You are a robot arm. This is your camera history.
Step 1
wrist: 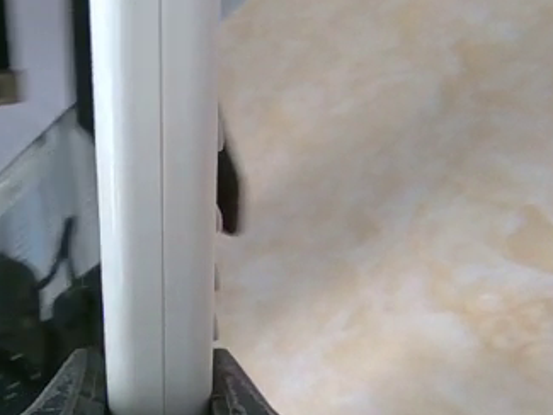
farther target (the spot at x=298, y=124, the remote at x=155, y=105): The spot at x=298, y=124
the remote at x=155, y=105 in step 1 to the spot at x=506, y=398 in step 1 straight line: 29 cm
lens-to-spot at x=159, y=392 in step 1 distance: 11 cm
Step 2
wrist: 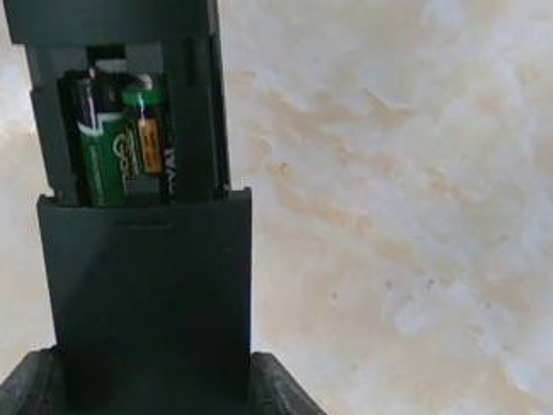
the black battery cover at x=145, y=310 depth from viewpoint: 13 cm
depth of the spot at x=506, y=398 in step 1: 35 cm
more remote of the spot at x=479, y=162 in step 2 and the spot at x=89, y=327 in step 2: The spot at x=479, y=162 in step 2
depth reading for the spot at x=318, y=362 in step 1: 41 cm
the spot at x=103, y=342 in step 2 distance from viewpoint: 13 cm
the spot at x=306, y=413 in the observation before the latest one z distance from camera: 40 cm
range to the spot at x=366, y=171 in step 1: 46 cm
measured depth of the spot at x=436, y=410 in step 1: 36 cm
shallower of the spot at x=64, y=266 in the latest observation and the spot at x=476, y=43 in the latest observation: The spot at x=64, y=266 in the latest observation
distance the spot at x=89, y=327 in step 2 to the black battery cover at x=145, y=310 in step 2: 1 cm
